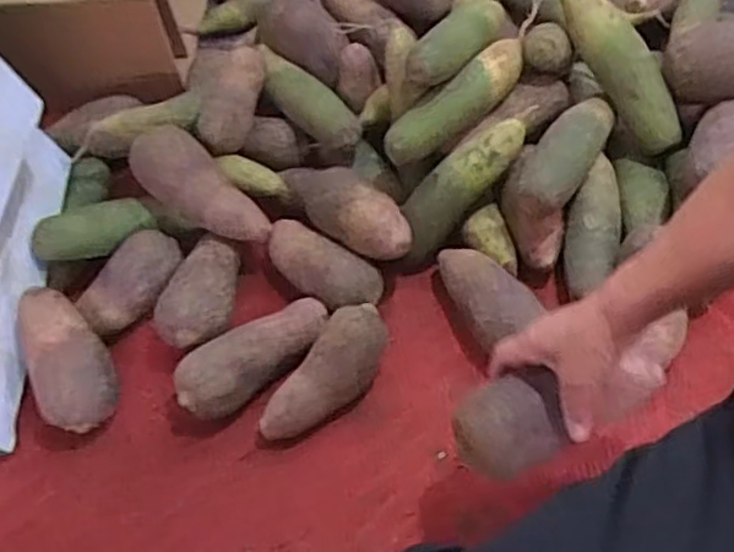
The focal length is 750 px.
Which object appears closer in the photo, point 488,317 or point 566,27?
point 488,317

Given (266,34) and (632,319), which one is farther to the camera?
(266,34)

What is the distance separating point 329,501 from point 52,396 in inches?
11.14

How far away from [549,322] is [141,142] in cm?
49.9

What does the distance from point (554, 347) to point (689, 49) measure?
415mm

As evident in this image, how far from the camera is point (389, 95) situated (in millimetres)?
849

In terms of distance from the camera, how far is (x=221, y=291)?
0.78 meters

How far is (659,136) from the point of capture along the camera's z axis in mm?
795

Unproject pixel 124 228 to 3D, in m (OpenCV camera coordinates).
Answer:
(-0.274, -0.054, 0.855)

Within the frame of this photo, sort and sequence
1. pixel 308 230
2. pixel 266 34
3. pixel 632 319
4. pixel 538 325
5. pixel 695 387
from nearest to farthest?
pixel 632 319 → pixel 538 325 → pixel 695 387 → pixel 308 230 → pixel 266 34

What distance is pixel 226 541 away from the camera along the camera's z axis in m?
0.69

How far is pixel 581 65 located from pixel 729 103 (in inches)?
7.48

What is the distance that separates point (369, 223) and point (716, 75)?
1.322 ft

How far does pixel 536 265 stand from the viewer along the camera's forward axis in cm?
80.1

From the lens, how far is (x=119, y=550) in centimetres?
70.7

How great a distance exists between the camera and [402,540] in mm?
679

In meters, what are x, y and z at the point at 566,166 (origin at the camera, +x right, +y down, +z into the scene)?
(0.208, -0.114, 0.766)

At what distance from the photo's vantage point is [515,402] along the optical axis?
0.58 metres

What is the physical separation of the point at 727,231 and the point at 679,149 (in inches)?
15.90

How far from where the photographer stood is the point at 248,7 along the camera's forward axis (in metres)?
1.07

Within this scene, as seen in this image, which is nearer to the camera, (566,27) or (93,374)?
(93,374)

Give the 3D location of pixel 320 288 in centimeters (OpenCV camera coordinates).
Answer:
(-4.8, 1.3, 78.6)

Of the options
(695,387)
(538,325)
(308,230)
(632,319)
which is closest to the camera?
(632,319)
